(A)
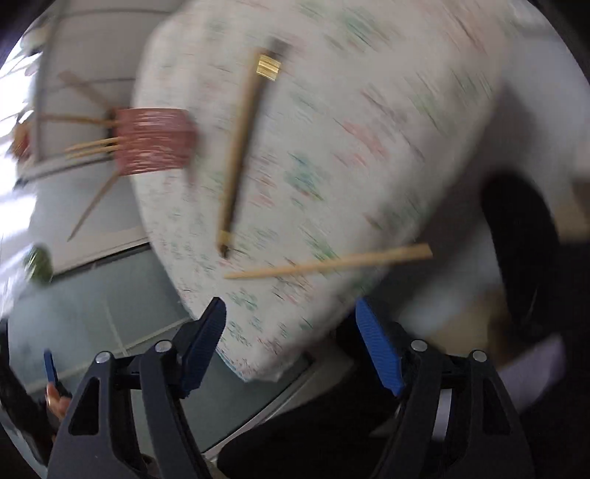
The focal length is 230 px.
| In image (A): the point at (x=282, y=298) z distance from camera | 24.8 centimeters. |
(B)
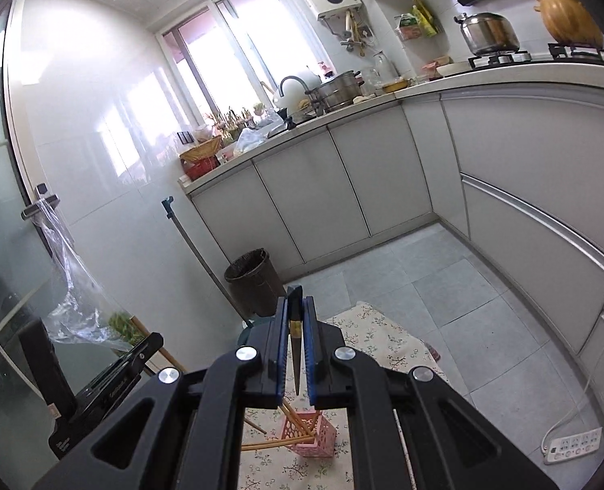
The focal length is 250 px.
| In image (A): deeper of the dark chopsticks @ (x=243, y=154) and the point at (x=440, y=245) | The point at (x=440, y=245). |
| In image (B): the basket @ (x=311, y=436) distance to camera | 36.4 centimeters. |
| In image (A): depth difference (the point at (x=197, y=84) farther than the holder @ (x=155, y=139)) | 5.9 centimeters. |
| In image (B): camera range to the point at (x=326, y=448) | 35.2 centimeters. |
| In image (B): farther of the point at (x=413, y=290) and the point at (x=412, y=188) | The point at (x=412, y=188). |
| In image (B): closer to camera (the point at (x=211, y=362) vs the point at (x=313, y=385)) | The point at (x=313, y=385). |
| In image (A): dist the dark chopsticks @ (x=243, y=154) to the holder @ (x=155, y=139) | 11.4 centimeters. |
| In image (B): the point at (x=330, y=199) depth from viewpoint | 128.2 centimeters. |
